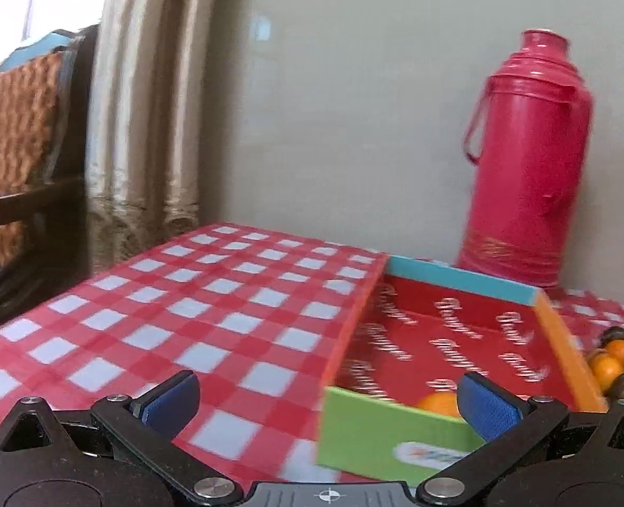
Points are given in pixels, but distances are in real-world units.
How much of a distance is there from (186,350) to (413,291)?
0.763ft

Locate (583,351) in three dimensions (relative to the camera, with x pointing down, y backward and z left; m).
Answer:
(0.104, -0.348, -0.299)

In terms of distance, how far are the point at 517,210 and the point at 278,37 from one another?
486 millimetres

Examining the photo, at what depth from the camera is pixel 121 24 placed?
0.529 metres

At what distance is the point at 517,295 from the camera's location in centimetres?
36.1

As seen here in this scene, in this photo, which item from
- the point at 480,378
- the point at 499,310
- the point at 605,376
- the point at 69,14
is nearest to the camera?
the point at 480,378

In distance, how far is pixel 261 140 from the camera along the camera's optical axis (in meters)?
0.670

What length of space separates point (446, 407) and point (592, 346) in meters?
0.285

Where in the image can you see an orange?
(438, 403)

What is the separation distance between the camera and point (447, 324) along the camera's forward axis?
383 mm

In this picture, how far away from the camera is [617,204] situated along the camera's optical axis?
1.627 ft

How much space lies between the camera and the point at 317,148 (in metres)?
0.643

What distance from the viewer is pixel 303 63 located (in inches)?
24.11

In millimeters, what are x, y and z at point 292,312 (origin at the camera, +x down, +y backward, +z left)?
(57, -380, 19)

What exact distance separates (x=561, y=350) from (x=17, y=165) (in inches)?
36.85

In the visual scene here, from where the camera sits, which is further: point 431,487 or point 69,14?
point 69,14

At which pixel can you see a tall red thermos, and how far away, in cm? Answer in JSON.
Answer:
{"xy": [524, 159], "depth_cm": 40.5}

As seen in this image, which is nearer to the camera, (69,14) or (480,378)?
(480,378)

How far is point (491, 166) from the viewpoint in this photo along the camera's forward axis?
444 millimetres

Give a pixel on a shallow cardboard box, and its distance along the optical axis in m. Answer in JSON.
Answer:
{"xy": [561, 338], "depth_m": 0.266}
